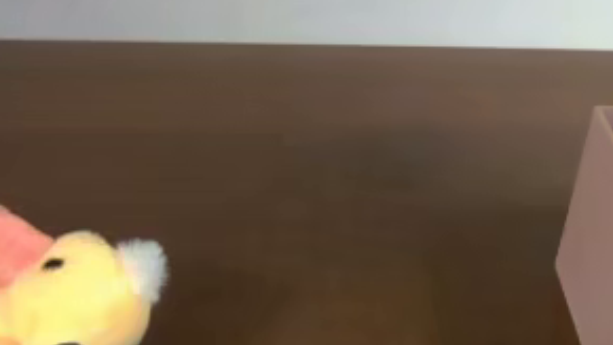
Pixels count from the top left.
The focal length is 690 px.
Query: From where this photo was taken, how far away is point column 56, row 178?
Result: About 45.1 centimeters.
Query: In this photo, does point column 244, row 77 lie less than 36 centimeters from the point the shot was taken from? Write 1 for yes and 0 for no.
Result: 0
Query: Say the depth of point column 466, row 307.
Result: About 35.0 centimeters.
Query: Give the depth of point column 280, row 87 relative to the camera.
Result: About 55.6 centimeters.
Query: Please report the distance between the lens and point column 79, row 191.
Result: About 44.0 centimeters.
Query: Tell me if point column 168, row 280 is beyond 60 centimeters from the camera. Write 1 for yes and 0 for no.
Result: 0
